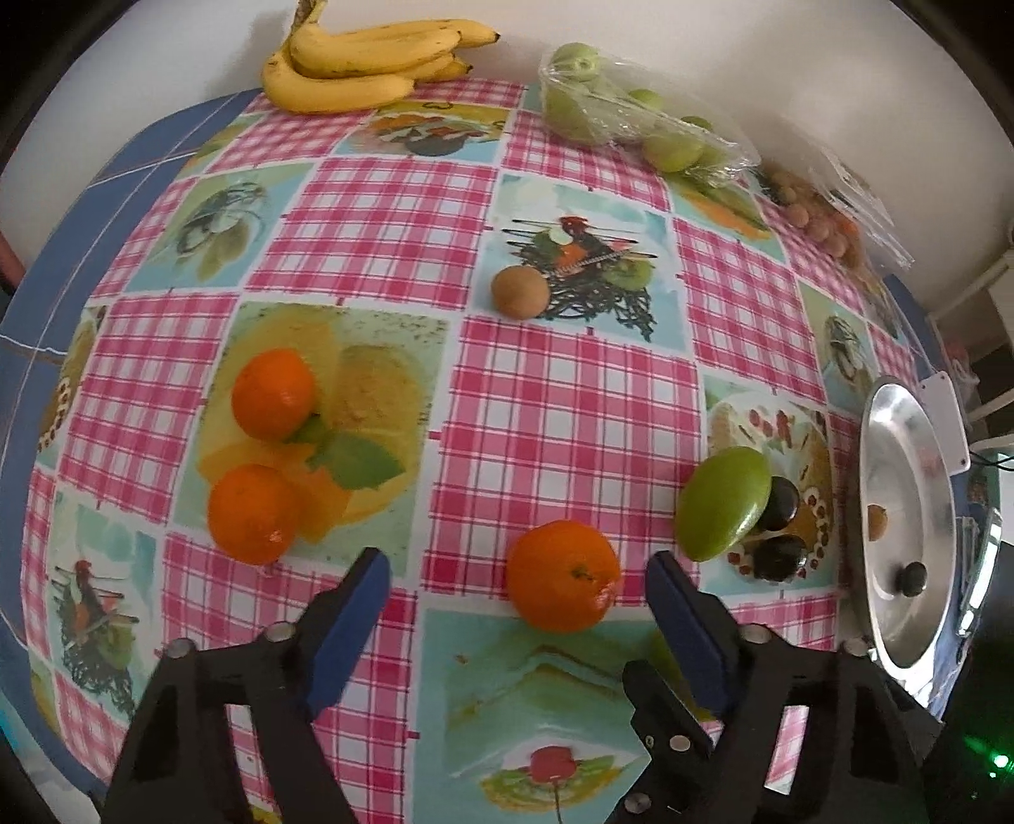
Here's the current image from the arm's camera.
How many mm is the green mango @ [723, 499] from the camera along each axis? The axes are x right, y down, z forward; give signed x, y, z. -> (83, 21, 137)
